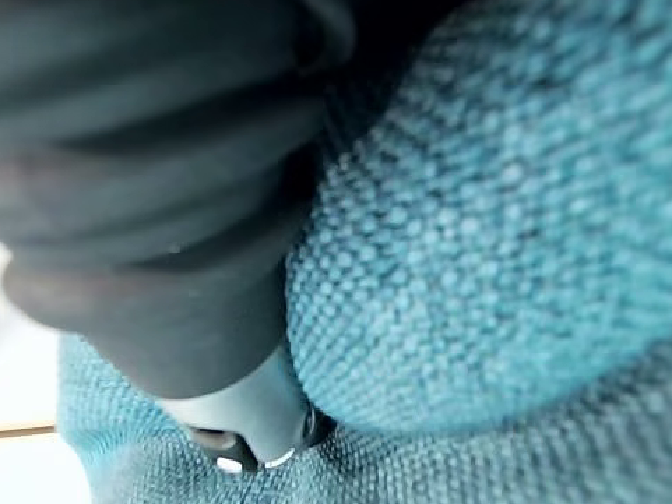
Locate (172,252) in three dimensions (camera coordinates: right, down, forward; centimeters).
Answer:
(-1.7, 0.0, 4.6)

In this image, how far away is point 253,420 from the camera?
0.066m

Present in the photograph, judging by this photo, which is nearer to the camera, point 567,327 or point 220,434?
point 567,327

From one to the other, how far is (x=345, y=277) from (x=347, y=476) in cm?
3.6

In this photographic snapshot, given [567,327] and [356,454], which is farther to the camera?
[356,454]

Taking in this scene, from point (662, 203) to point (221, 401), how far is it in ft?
0.189

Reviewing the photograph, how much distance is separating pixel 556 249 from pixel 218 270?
0.115 feet

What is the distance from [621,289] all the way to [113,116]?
0.048 m

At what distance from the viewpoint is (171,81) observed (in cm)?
3.8

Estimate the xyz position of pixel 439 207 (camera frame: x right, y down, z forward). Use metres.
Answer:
(0.011, -0.005, 0.042)

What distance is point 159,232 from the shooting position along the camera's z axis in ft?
0.140

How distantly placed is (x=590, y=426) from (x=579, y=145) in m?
0.030

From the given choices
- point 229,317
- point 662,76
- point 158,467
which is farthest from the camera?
point 158,467

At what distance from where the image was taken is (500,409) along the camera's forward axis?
0.050 m

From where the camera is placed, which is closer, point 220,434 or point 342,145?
point 342,145

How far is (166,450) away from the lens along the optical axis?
0.089 meters

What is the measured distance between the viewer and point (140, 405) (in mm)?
90

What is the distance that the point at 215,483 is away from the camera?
0.264 feet

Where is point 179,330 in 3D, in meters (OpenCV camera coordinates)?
(-0.018, 0.009, 0.050)

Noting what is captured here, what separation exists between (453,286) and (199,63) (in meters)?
0.032

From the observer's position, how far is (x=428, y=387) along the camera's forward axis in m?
0.051

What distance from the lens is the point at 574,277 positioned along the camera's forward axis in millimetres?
39

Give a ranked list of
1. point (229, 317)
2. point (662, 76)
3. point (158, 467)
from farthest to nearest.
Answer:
1. point (158, 467)
2. point (229, 317)
3. point (662, 76)
